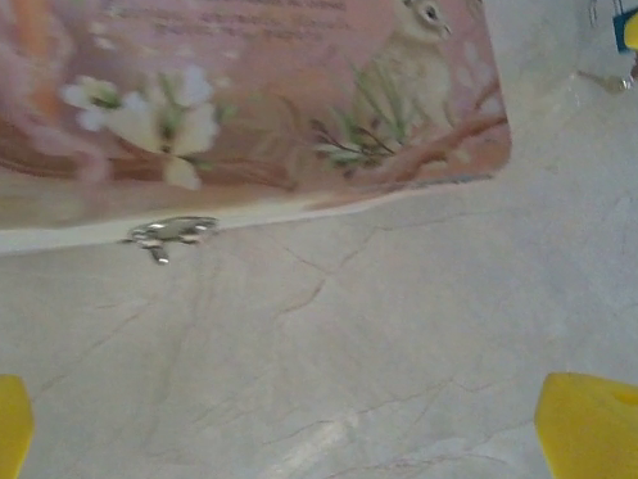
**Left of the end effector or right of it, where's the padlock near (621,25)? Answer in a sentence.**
It's right for the padlock near (621,25).

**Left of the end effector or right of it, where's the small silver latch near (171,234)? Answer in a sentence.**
It's left for the small silver latch near (171,234).

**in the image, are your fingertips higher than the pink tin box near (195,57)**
No.

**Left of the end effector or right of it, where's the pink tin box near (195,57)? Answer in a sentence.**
It's left for the pink tin box near (195,57).

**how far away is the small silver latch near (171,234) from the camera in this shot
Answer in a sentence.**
It's about 0.136 m away.

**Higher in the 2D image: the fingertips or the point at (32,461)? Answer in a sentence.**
The fingertips are higher in the 2D image.

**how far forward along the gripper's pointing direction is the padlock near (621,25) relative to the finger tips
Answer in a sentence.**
The padlock near (621,25) is 0.273 m ahead.

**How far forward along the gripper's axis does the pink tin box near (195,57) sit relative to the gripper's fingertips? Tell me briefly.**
Roughly 0.067 m.

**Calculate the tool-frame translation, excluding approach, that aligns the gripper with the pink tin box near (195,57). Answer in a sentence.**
Shift 0.022 m left and 0.051 m up.

